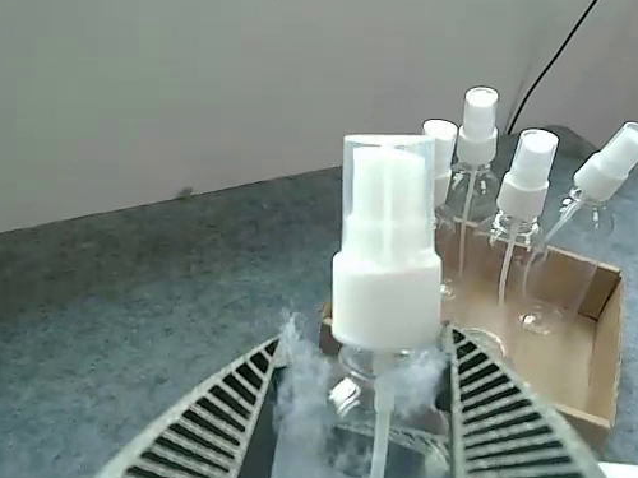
> Estimate how far from the lens the spot at x=97, y=100 is. [cm]
40.8 cm.
> From the camera, how far is the spot at x=257, y=124 (cm)?
48.6 cm.
> Camera distance of the spot at x=180, y=465 (cm)?
8.7 cm.
> Say the depth of the spot at x=573, y=108. [cm]
70.7 cm.
> Which of the spot at x=114, y=420 and the spot at x=82, y=300 is at the front, depth-wise?
The spot at x=114, y=420.
> What distance is the spot at x=437, y=232 from the camera at (cm)?
32.9 cm.
